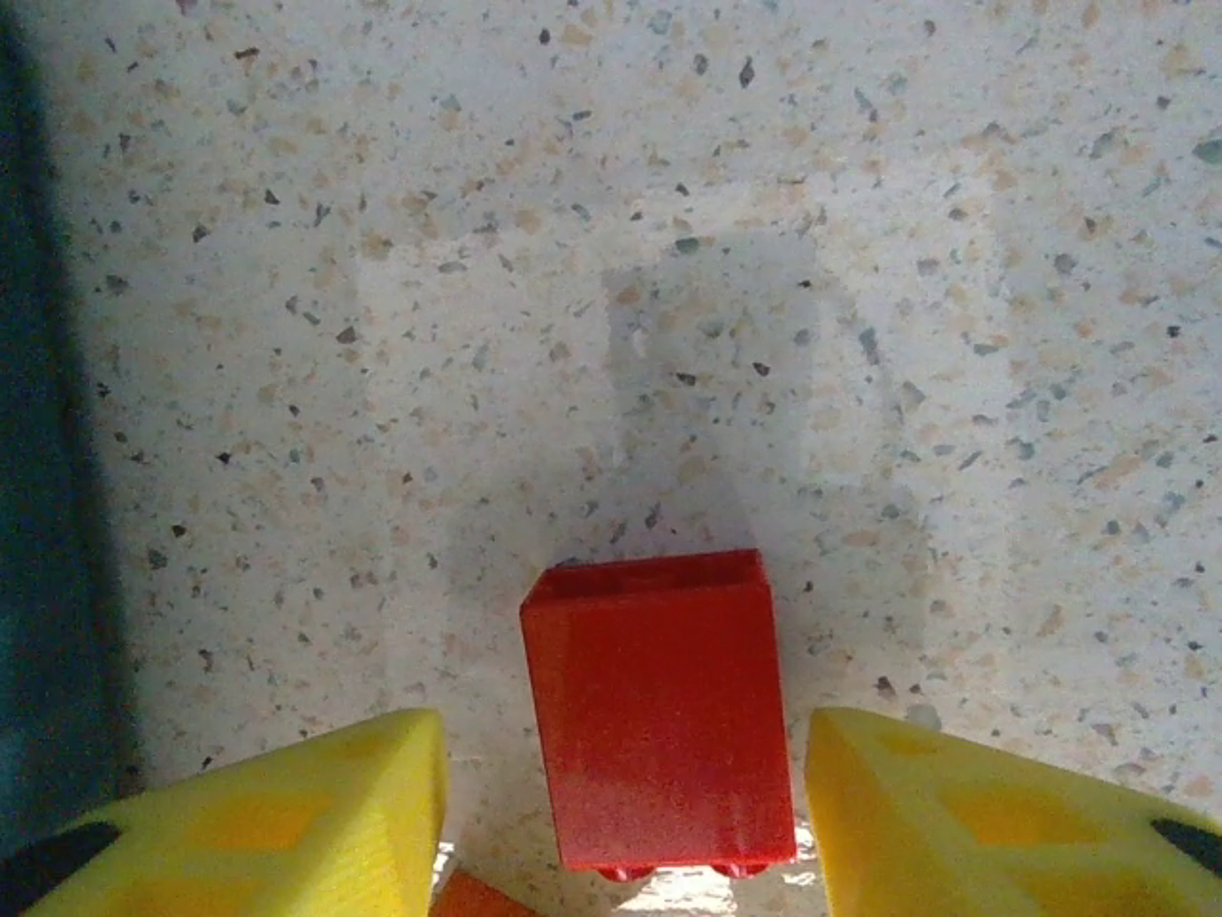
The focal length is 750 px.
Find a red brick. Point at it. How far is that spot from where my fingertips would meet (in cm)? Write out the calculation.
Where the fingertips would meet: at (624, 744), depth: about 9.3 cm
Red brick: at (659, 709), depth: about 9.3 cm
Forward = object depth - fingertip depth = 9.3 - 9.3 = 0.0 cm
Right of the fingertips: about 0.4 cm
Down from the fingertips: about -0.4 cm
Total distance = sqrt(forward^2 + right^2 + down^2) = sqrt(0.0^2 + 0.4^2 + (-0.4)^2) = 0.6 cm
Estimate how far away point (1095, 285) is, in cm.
9.3
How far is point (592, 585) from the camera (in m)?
0.10
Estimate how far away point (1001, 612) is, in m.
0.10
